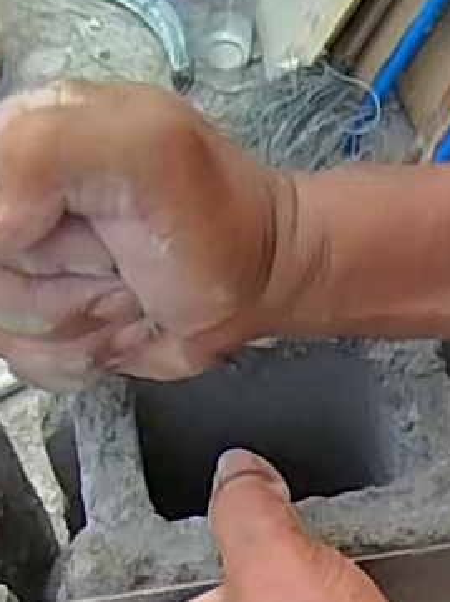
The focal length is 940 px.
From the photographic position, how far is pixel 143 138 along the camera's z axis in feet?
0.763

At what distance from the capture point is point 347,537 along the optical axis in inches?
12.04

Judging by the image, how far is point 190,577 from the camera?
301 millimetres

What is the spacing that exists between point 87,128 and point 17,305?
5.6 centimetres

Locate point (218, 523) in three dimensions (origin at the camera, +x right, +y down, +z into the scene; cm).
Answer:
(-0.2, 7.0, 29.0)

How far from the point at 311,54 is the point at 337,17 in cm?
6.6

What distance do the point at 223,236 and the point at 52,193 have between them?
4.8 cm

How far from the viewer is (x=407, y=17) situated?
123.2 cm

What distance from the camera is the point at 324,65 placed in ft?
4.171

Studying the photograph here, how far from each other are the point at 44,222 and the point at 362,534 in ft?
0.498

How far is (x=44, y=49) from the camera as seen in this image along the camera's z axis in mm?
1433

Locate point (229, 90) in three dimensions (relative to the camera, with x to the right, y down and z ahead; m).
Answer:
(0.005, -0.293, 1.373)

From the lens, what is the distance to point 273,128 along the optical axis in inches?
50.15

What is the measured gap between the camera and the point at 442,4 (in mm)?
1131

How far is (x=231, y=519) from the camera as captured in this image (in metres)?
0.287

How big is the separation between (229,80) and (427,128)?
12.27 inches

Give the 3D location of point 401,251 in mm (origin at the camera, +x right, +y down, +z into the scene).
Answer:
(50, -13, 275)
